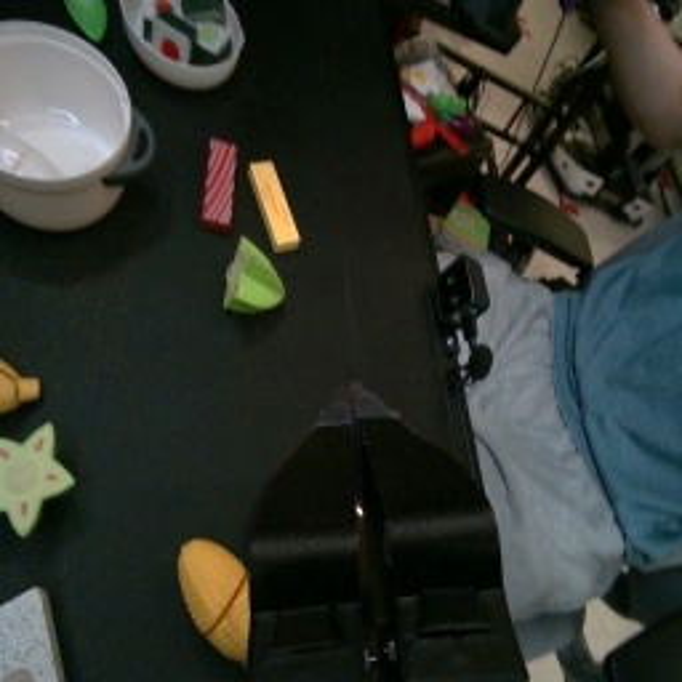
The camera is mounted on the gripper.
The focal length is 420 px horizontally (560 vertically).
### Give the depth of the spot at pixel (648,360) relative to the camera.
about 505 millimetres

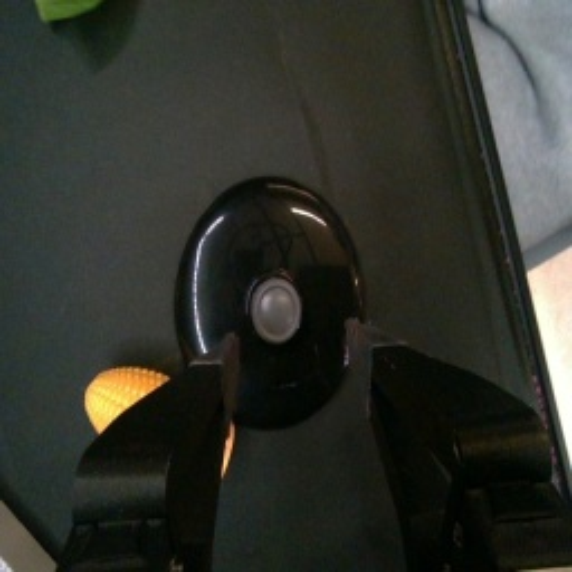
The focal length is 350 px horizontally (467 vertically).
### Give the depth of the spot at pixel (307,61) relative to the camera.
about 224 millimetres

